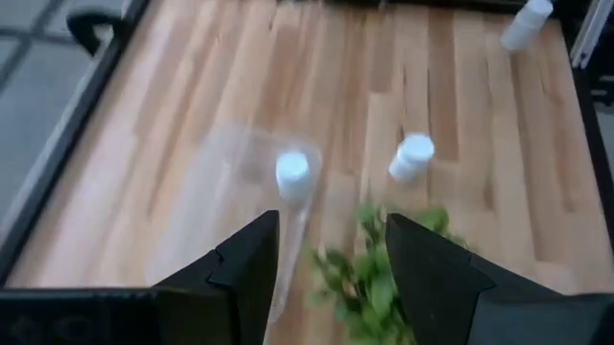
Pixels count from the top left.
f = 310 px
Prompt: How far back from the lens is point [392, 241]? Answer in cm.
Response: Close to 9.9 centimetres.

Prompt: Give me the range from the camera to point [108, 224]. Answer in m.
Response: 0.402 metres.

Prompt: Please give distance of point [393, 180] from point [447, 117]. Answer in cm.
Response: The distance is about 13.8 centimetres.

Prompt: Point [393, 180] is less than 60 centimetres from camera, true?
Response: Yep.

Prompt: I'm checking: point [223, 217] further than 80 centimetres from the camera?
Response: Nope.

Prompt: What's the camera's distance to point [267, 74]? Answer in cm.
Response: About 49.8 centimetres from the camera.

